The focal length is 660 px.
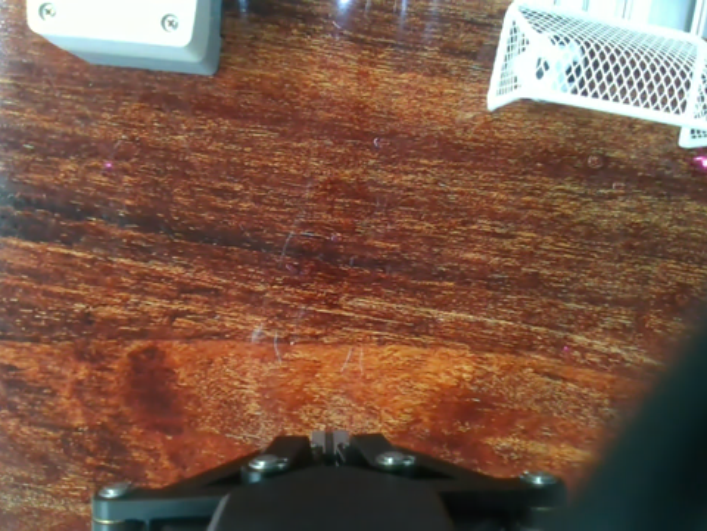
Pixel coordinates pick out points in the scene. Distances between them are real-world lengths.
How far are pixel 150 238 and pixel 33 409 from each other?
11.9 centimetres

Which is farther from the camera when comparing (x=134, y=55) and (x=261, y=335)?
(x=261, y=335)

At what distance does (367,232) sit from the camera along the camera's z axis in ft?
1.233

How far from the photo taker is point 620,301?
387 mm

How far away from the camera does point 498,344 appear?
386mm

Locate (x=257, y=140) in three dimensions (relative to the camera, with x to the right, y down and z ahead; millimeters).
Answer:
(-54, -69, 368)

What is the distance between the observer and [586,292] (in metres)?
0.385

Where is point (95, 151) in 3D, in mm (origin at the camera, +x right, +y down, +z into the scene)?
(-142, -63, 364)

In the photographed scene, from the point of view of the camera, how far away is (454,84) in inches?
14.56

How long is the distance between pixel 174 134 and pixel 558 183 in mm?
217

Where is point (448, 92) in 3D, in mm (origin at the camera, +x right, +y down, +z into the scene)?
(53, -96, 370)

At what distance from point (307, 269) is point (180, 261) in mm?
71

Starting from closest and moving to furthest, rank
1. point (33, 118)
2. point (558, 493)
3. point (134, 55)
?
point (558, 493) < point (134, 55) < point (33, 118)

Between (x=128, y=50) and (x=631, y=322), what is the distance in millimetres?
307

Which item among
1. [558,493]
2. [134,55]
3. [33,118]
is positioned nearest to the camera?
[558,493]

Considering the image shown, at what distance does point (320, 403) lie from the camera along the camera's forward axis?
1.262 ft

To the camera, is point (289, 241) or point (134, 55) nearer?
point (134, 55)

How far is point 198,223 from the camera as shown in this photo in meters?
0.371

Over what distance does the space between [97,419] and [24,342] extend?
6.0 centimetres

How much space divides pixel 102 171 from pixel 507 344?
248 mm

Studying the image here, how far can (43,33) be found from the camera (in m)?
0.289

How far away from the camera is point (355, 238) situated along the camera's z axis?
1.233ft
